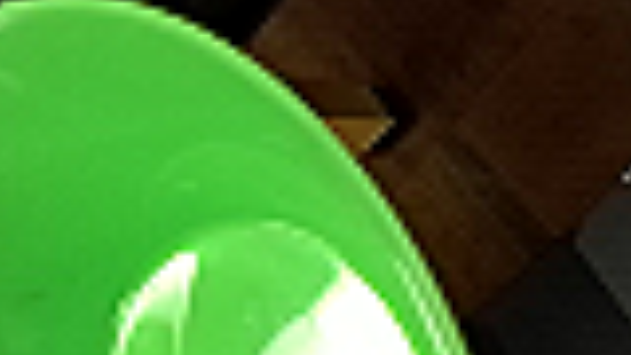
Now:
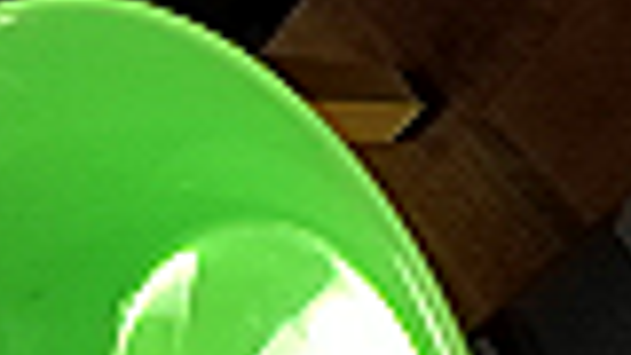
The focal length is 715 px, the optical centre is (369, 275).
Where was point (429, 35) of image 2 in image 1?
[399, 52]
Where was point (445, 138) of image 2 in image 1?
[414, 153]
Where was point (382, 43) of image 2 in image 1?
[353, 59]
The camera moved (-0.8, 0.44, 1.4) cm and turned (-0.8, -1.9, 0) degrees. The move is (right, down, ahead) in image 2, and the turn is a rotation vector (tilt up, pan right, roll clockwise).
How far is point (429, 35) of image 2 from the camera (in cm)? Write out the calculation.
Match in image 1: (399, 52)
Lens distortion: small
Corrected for the turn = (399, 52) rotated by (0.8, 1.9, 0) degrees = (423, 41)
Parallax in x = 423 - 429 = -6 px, too small to triangulate
Estimated depth ≈ 108.2 cm
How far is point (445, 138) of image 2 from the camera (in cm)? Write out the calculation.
Match in image 1: (414, 153)
Lens distortion: small
Corrected for the turn = (414, 153) rotated by (0.8, 1.9, 0) degrees = (438, 142)
Parallax in x = 438 - 445 = -7 px, too small to triangulate
Estimated depth ≈ 109.2 cm
